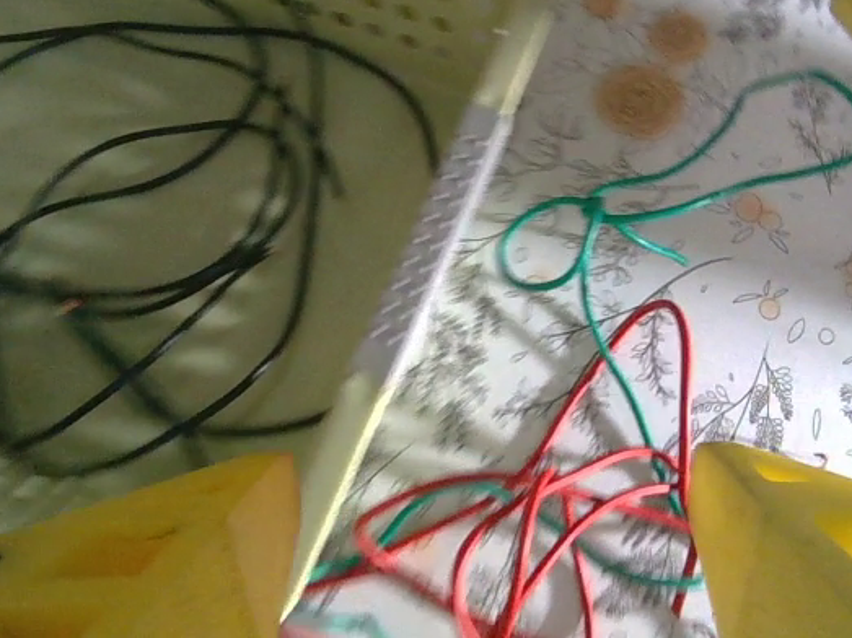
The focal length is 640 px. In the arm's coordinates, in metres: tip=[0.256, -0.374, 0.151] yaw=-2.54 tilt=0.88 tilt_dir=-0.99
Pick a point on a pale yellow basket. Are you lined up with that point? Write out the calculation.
Pale yellow basket: pixel (476, 150)
Going straight down, the gripper lands at: (482, 510)
Gap right in the image ≈ -0.002 m
Gap up in the image ≈ 0.086 m
Image right, in the arm's axes = (cos(yaw), sin(yaw)) = (cos(-2.54), sin(-2.54)) = (-0.824, -0.566)
Image up, in the arm's axes = (-sin(yaw), cos(yaw)) = (0.566, -0.824)
Move = gap right * image right + gap up * image up = -0.002 * (-0.824, -0.566) + 0.086 * (0.566, -0.824) = (0.050, -0.070) m
Goal = tip + move = (0.256, -0.374) + (0.050, -0.070) = (0.306, -0.444) m
Distance to move = sqrt(0.050^2 + (-0.070)^2) = 0.086 m
Lined up (within 0.02 m)? 0.086 >= 0.02, so no
